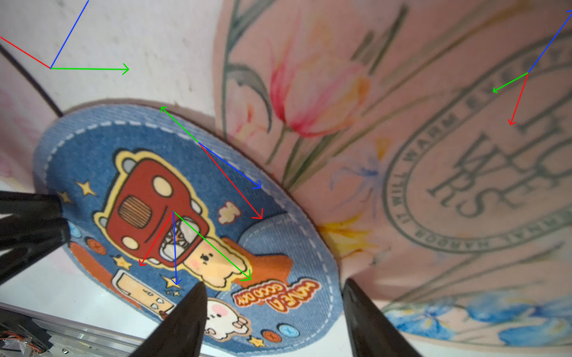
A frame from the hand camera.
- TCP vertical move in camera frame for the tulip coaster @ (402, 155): up
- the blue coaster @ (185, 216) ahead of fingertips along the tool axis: 0.019 meters
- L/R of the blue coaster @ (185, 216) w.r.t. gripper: left
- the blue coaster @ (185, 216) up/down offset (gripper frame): 0.027 meters up
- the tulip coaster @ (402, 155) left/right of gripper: right
